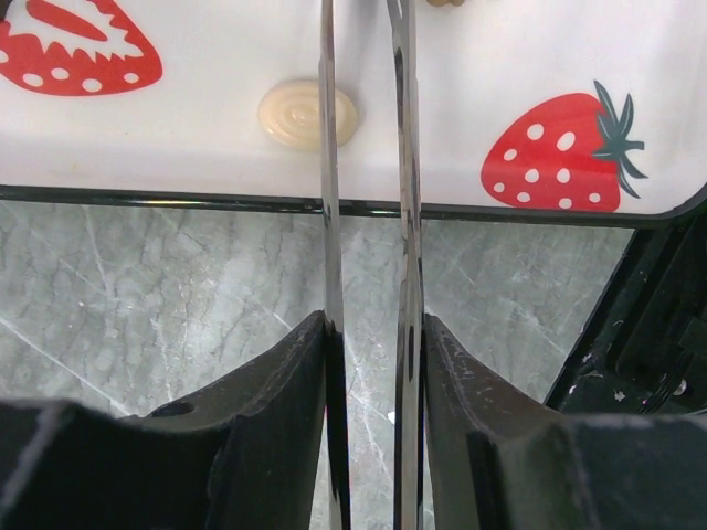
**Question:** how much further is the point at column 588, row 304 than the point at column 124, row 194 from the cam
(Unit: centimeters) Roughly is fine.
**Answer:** 6

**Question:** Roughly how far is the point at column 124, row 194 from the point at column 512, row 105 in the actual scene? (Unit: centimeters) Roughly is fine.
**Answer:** 16

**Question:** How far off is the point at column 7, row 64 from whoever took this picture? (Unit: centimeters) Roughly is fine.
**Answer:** 18

